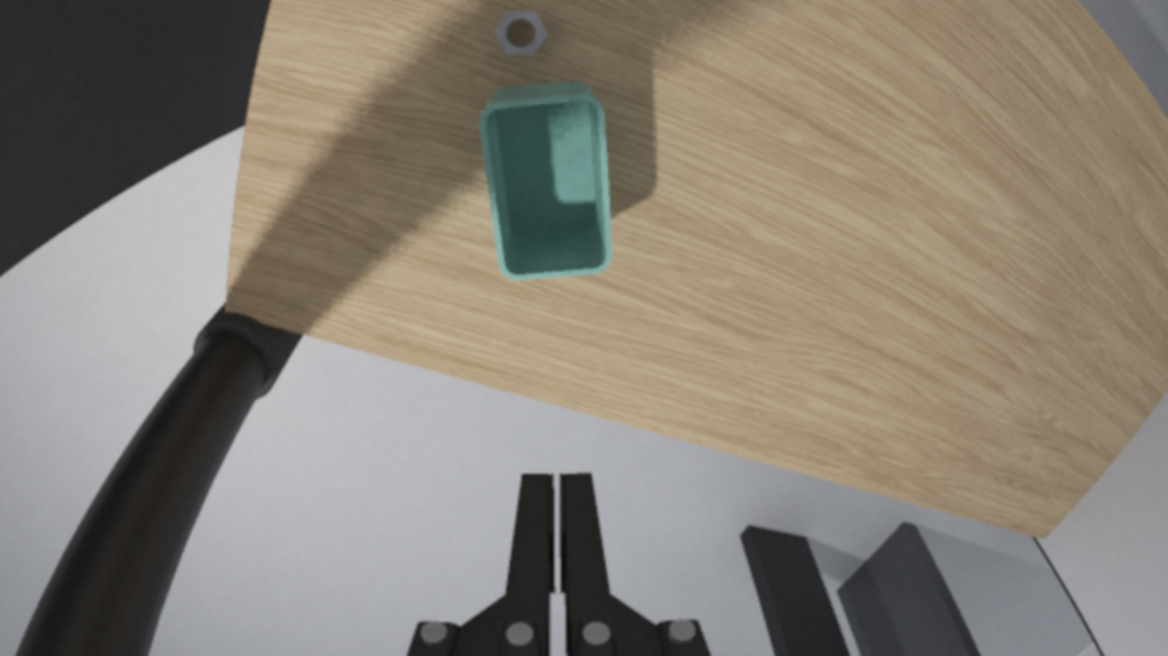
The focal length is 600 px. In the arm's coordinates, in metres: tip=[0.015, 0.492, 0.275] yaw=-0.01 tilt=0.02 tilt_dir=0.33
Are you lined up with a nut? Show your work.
Nut: pixel (513, 46)
Spot straight below the gripper: (545, 154)
Gap right in the image ≈ -0.021 m
Gap up in the image ≈ 0.084 m
Image right, in the arm's axes = (cos(yaw), sin(yaw)) = (cos(-0.01), sin(-0.01)) = (1.000, -0.010)
Image up, in the arm's axes = (-sin(yaw), cos(yaw)) = (0.010, 1.000)
Move = gap right × image right + gap up × image up = -0.021 × (1.000, -0.010) + 0.084 × (0.010, 1.000) = (-0.020, 0.084) m
New position = tip + move = (0.015, 0.492) + (-0.020, 0.084) = (-0.005, 0.576) m
Length of the move = √((-0.020)² + 0.084²) = 0.086 m
Lined up (within 0.02 m)? 0.086 ≥ 0.02, so no
